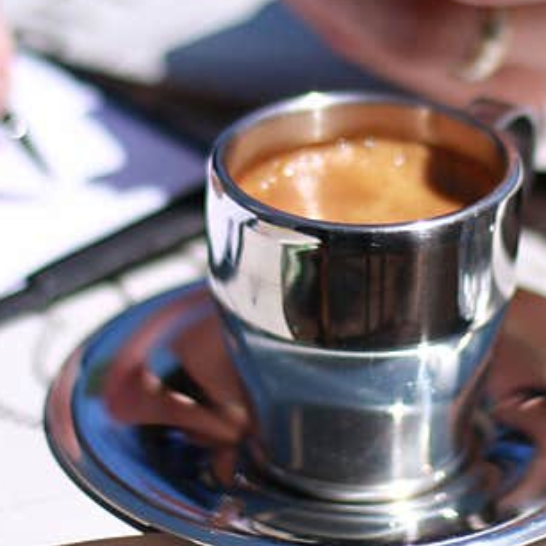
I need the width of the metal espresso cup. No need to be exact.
2 inches

